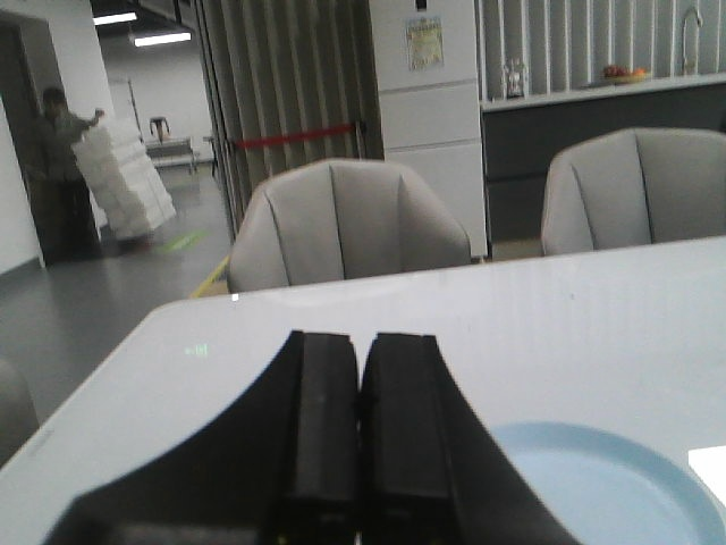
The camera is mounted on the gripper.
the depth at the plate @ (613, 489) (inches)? 15.5
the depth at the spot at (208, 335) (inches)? 30.9
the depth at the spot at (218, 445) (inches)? 3.0
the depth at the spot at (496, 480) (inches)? 2.9
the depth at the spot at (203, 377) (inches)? 25.9
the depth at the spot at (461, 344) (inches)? 25.5
